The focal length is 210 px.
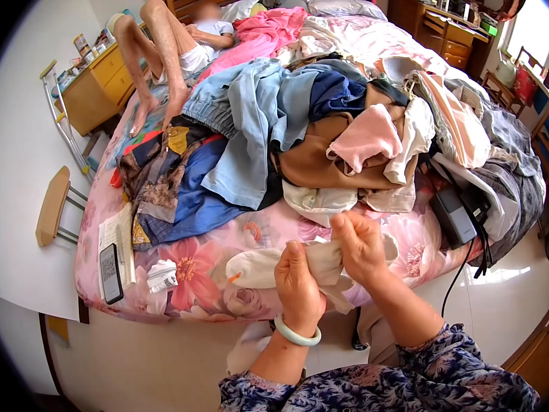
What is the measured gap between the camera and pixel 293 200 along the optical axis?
412 mm

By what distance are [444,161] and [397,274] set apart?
10.42 inches

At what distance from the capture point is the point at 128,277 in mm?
401

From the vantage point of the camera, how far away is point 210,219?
442mm

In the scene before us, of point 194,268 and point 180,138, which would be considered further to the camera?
point 180,138

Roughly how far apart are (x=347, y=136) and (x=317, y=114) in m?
0.092

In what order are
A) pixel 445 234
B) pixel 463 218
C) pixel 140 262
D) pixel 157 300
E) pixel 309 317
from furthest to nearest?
pixel 140 262
pixel 157 300
pixel 445 234
pixel 463 218
pixel 309 317

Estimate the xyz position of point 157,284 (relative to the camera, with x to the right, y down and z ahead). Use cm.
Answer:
(-24.9, 16.5, 37.2)

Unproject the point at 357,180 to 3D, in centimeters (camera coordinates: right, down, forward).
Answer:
(14.4, -4.4, 34.5)

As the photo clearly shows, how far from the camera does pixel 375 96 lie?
0.347 meters

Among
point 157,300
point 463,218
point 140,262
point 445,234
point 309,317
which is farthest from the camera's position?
point 140,262

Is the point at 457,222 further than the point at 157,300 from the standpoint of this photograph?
No

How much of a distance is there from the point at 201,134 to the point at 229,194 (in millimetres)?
168

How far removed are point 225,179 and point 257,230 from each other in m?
0.126

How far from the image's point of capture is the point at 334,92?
0.357m

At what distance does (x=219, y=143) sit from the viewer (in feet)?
1.597

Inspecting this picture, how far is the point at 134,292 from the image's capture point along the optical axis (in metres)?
0.399

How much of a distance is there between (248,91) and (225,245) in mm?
319

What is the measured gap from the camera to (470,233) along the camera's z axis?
0.287 meters

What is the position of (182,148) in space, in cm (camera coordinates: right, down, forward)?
(-22.4, -13.7, 46.1)

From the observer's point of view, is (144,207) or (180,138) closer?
(144,207)

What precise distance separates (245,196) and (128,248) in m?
0.342

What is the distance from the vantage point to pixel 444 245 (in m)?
0.332
